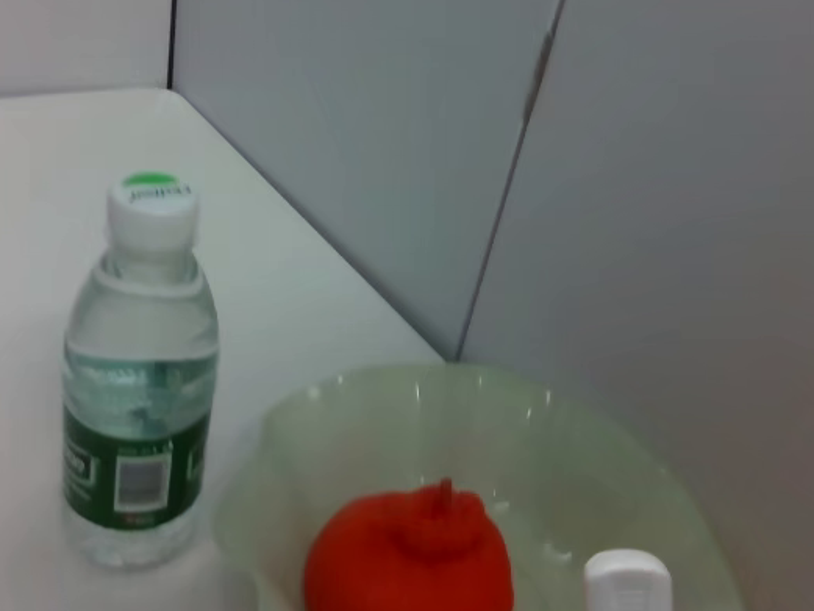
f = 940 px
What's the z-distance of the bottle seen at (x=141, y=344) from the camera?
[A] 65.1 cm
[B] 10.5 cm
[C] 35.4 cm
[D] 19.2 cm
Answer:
C
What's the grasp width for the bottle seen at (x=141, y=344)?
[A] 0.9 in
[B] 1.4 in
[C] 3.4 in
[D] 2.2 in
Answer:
D
